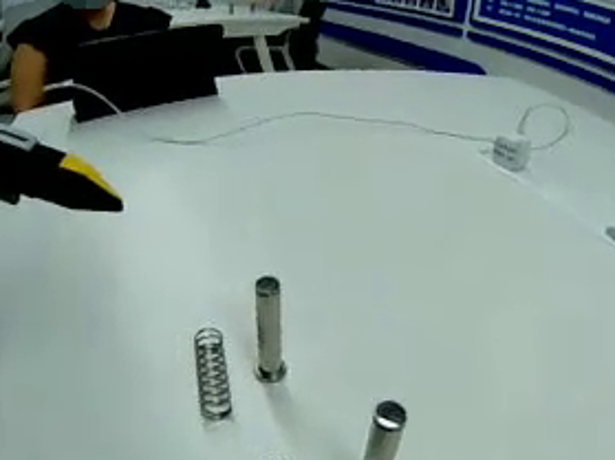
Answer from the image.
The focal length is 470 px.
what's the real distance the point at [475, 322] to the point at [563, 412] Roughly 8.2 cm
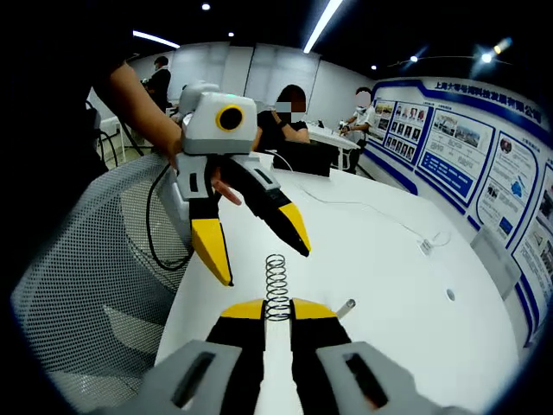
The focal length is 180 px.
what's the real distance the point at [384, 116] to the point at [308, 60] Roughly 230.2 cm
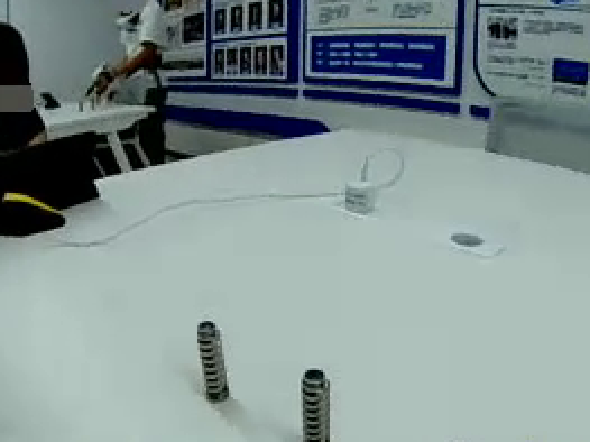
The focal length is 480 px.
what's the real distance the point at [61, 375] to the point at [232, 380] Roughly 13.9 cm
